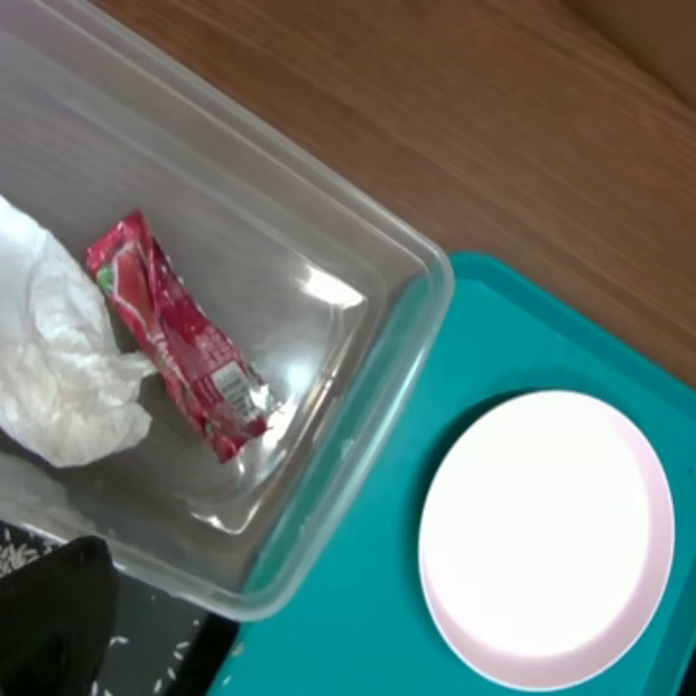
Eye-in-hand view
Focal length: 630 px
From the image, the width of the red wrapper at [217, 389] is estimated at 3 cm.
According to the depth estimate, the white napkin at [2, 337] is 29 cm from the camera.
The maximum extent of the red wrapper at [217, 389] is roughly 13 cm.
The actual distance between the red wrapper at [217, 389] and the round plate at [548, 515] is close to 23 cm.
